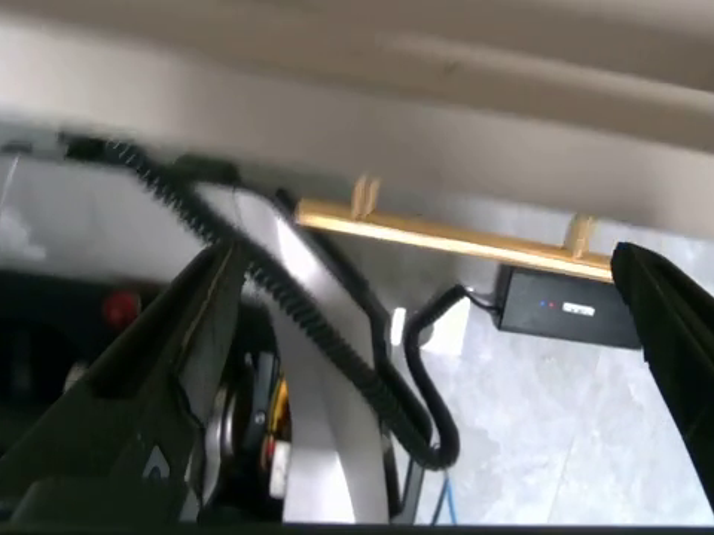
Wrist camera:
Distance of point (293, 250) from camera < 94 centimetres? Yes
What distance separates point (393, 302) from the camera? Roughly 69.1 centimetres
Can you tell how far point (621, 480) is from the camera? Roughly 74.9 centimetres
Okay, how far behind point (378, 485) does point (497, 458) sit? Roughly 27.1 centimetres
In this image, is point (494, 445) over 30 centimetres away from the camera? Yes
